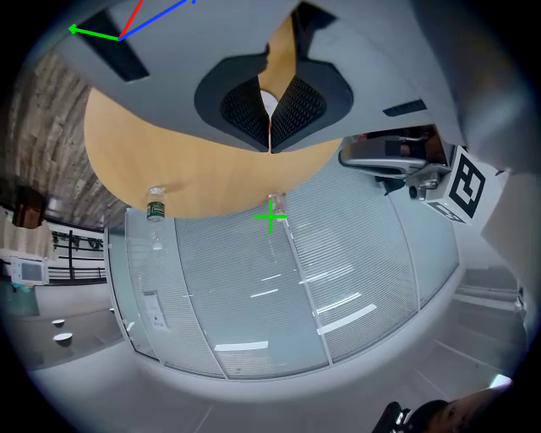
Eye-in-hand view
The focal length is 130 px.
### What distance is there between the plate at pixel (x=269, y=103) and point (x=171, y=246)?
1437 mm

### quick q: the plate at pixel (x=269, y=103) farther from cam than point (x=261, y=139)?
yes

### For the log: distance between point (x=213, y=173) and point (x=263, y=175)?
229 mm

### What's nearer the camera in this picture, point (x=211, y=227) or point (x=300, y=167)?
point (x=300, y=167)

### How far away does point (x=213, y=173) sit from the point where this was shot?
450 mm

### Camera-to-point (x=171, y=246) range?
1101 mm

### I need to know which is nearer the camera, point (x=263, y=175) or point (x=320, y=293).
point (x=263, y=175)

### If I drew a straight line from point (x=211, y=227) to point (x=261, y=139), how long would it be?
1135 mm

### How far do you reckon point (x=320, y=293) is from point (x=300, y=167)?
935 mm

